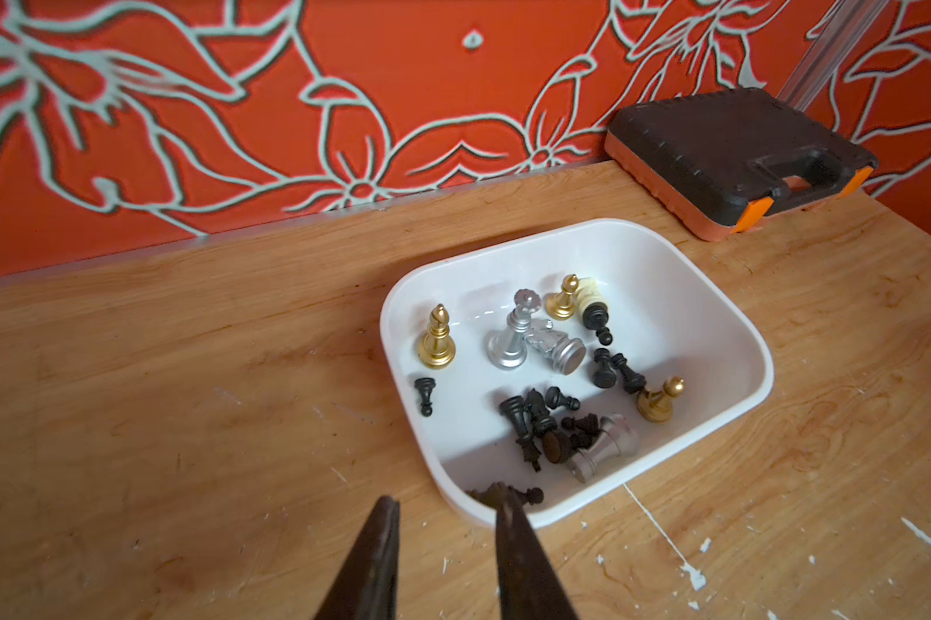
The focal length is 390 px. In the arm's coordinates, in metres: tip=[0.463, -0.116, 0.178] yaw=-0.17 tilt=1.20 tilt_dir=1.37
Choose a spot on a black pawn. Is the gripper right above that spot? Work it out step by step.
Black pawn: pixel (425, 383)
Spot straight below the gripper: (420, 599)
Gap right in the picture ≈ -0.002 m
Gap up in the picture ≈ 0.116 m
Picture right, in the arm's axes = (cos(yaw), sin(yaw)) = (cos(-0.17), sin(-0.17)) = (0.986, -0.169)
Picture up, in the arm's axes = (-sin(yaw), cos(yaw)) = (0.169, 0.986)
Move = gap right × picture right + gap up × picture up = -0.002 × (0.986, -0.169) + 0.116 × (0.169, 0.986) = (0.018, 0.115) m
Goal = tip + move = (0.463, -0.116) + (0.018, 0.115) = (0.481, -0.001) m
Distance to move = √(0.018² + 0.115²) = 0.116 m
Lined up (within 0.02 m)? 0.116 ≥ 0.02, so no
